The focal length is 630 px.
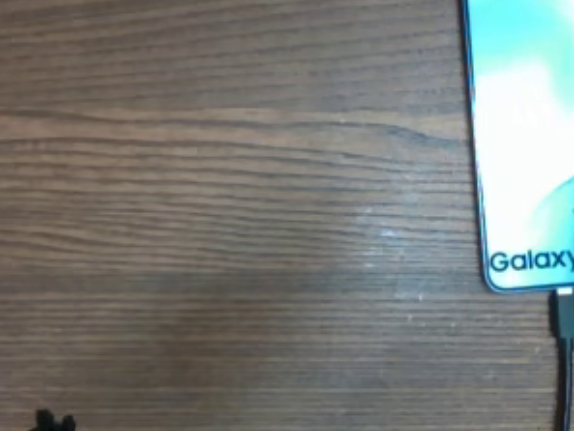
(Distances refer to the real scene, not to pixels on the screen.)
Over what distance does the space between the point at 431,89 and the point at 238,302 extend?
132mm

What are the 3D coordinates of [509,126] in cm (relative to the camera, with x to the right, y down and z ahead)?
(10.2, -4.1, 27.6)

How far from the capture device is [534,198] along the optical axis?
0.897 ft

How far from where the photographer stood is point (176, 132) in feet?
0.966

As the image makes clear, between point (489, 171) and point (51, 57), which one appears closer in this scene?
point (489, 171)

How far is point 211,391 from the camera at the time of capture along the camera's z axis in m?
0.286

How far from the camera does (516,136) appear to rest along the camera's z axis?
0.276 m

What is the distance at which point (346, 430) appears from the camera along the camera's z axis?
0.281 meters

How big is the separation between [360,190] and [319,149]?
0.026 metres

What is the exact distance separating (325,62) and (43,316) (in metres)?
0.169

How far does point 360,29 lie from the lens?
0.292m

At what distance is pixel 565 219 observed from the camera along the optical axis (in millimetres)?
271

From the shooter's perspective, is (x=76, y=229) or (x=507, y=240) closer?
(x=507, y=240)

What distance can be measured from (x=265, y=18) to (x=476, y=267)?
0.150 m

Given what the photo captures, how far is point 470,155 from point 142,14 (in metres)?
0.162

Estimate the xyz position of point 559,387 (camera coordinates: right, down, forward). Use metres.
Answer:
(0.127, 0.080, 0.274)

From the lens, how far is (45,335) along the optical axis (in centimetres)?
29.3

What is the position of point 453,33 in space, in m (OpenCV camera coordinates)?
(0.078, -0.085, 0.289)

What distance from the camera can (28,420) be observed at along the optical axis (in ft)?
0.957

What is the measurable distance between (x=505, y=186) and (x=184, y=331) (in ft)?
0.520
